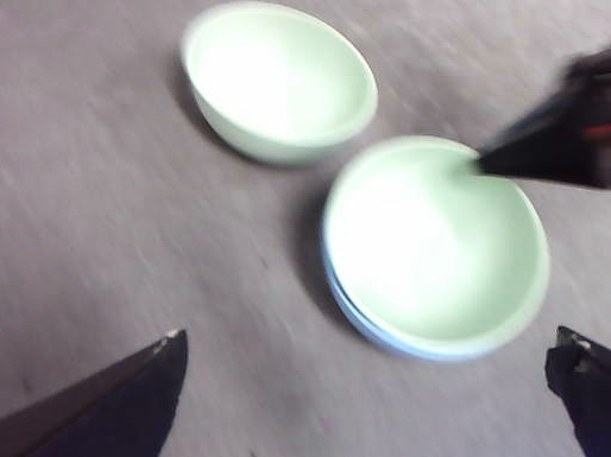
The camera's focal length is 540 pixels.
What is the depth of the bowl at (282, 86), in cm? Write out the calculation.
True size ≈ 13.8 cm
Opposite edges: (228, 4), (327, 152)
Size in pixels = √((327 − 228)² + (152 − 4)²) = 178 px
Distance from the camera = focal length × true size / size in pixels = 540 × 13.8 / 178 = 41.9 cm
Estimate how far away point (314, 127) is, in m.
0.46
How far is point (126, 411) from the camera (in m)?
0.10
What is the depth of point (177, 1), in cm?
49.6
